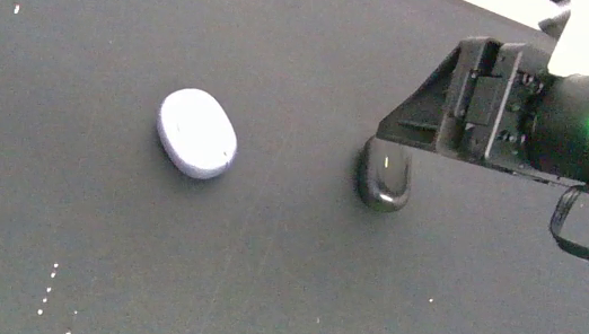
- From where the camera is, is the spot at pixel [220, 25] the more distant one compared to the spot at pixel [38, 161]? Return a boolean.
- true
- Give the depth of the spot at pixel [478, 64] relative to the camera. Use a full sentence.
- Looking through the camera, the spot at pixel [478, 64] is about 279 mm away.
- What is the depth value of the spot at pixel [444, 69]? Use a full sentence.
- The z-distance from the camera to the spot at pixel [444, 69] is 308 mm.
- What depth does the camera see the spot at pixel [529, 157] at? Use a full sentence.
- The spot at pixel [529, 157] has a depth from the camera of 274 mm.
- What's the straight distance from the spot at pixel [220, 25] over to the spot at pixel [464, 54]? Use a full sentence.
- The estimated distance from the spot at pixel [464, 54] to the spot at pixel [220, 25] is 197 mm.
- How far away from the viewer does the spot at pixel [23, 321] sit? Use a full sentence.
- The distance between the lens and the spot at pixel [23, 321] is 247 mm.
